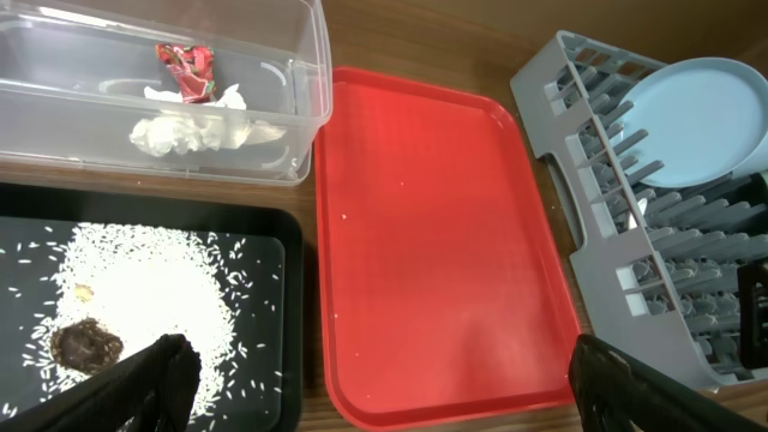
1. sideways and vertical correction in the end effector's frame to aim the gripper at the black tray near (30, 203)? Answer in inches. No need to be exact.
Move 11 in to the left and 2 in down.
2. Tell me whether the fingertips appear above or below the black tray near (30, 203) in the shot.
In the shot, the fingertips are below the black tray near (30, 203).
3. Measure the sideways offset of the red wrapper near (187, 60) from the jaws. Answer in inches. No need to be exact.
That's 8 in to the left.
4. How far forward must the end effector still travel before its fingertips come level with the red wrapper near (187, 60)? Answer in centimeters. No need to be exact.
The red wrapper near (187, 60): 36 cm.
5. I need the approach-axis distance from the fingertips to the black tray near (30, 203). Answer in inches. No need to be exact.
About 8 in along the axis.
